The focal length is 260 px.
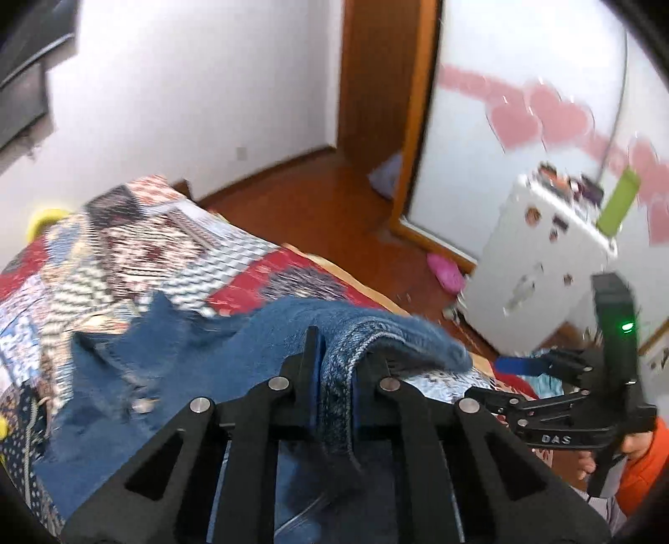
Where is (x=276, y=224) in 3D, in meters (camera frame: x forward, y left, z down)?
(1.336, 0.311, -0.251)

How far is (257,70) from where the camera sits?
1.099m

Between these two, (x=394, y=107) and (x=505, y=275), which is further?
(x=394, y=107)

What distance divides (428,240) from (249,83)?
132.7 centimetres

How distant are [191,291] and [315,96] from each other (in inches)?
70.04

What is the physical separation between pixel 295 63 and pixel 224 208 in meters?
1.056

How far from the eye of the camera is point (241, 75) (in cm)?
105.4

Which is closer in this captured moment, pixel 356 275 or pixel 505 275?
pixel 505 275

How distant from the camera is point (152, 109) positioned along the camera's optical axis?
2.603 ft

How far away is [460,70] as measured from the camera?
0.607m

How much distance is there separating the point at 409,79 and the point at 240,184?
1.265m

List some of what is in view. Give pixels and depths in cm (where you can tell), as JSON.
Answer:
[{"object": "denim garment", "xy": [201, 377], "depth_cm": 20.1}, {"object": "orange sleeve", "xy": [640, 473]}, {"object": "patchwork bedspread", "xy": [126, 250], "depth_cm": 36.2}]

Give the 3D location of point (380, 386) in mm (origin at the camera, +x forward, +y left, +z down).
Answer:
(75, -14, 36)

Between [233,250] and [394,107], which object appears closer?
[233,250]

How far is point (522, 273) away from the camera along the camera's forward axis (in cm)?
65.8

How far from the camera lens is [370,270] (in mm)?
1131

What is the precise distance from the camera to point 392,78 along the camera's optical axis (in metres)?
1.241

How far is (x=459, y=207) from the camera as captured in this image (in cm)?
102.1
